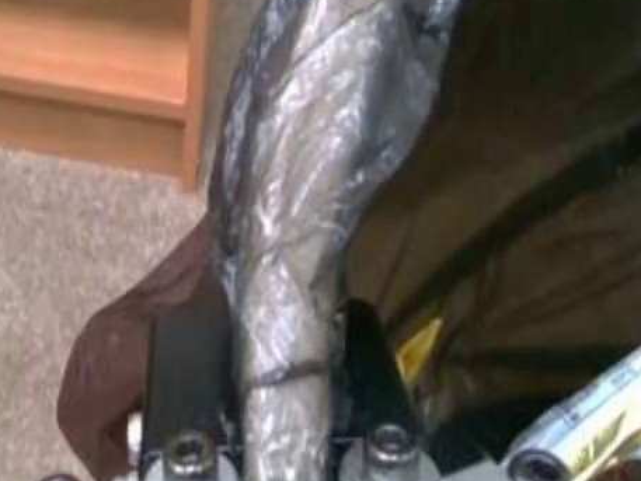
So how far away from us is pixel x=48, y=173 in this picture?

About 57.8 cm from the camera.

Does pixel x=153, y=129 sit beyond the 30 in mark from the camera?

No.

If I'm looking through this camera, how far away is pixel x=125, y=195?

Estimated at 58.5 cm.

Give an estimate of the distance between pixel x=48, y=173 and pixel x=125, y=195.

Somewhere around 7.1 cm.

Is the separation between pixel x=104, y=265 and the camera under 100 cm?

Yes.

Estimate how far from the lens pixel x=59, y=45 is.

Roughly 58.1 cm from the viewpoint.

